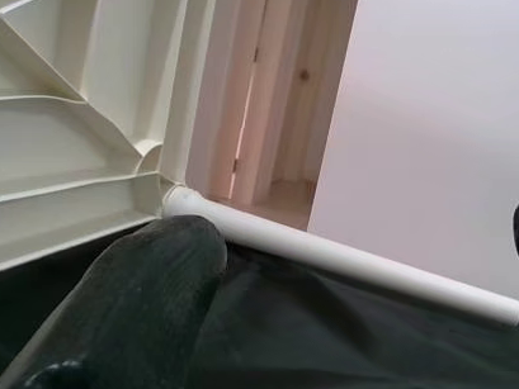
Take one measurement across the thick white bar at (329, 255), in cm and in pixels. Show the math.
Real span ≈ 36.6 cm
Edges: (165, 199), (518, 320)
Apparent span = √((518 − 165)² + (320 − 199)²) = 373 px
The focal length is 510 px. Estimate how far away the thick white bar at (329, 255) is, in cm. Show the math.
Distance from the camera = focal length × real span / apparent span = 510 × 36.6 / 373 = 50.0 cm
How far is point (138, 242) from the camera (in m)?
0.080
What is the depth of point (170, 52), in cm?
45.1
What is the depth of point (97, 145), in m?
0.436
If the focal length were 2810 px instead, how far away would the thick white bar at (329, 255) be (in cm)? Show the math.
Distance from the camera = focal length × real span / apparent span = 2810 × 36.6 / 373 = 275.7 cm
